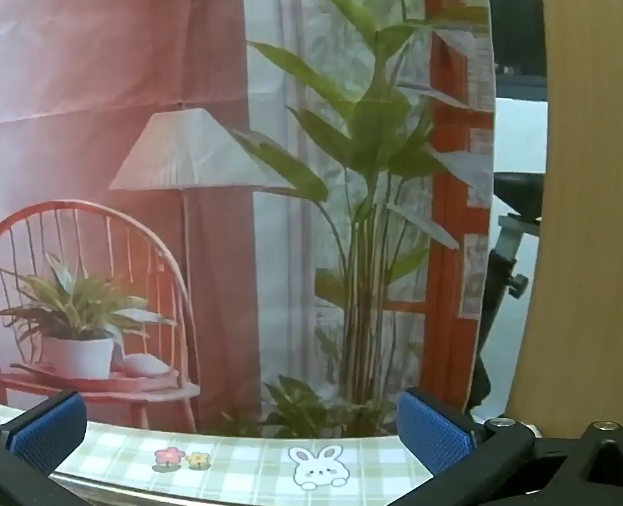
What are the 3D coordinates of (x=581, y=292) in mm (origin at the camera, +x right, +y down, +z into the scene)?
(371, 47, 577)

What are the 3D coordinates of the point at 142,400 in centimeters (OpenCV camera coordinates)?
(-31.2, 27.6, 82.4)

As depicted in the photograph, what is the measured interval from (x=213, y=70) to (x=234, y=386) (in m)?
0.543

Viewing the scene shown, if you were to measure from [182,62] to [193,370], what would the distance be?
52.6 cm

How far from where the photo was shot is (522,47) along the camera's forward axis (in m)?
1.306

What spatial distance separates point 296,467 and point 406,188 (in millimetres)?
451

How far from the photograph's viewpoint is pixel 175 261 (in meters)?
0.759

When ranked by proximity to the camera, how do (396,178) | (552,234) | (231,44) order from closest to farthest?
(552,234)
(231,44)
(396,178)

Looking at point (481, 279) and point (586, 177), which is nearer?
point (586, 177)

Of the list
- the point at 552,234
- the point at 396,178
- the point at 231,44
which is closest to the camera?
the point at 552,234

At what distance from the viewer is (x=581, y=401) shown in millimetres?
581

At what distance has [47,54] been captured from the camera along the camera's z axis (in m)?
0.642

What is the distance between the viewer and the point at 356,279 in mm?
786

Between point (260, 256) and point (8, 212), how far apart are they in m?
0.451

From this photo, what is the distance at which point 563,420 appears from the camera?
608mm

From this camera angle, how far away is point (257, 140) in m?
0.715

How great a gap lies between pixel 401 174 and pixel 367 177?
0.055m

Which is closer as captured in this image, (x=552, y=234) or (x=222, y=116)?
(x=552, y=234)

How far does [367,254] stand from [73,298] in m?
0.513

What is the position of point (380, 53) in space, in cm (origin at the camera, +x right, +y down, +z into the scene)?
(11.4, -30.7, 68.9)

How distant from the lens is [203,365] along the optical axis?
0.818m

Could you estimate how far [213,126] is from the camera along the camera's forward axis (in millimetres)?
702

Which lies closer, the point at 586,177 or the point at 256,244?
the point at 586,177
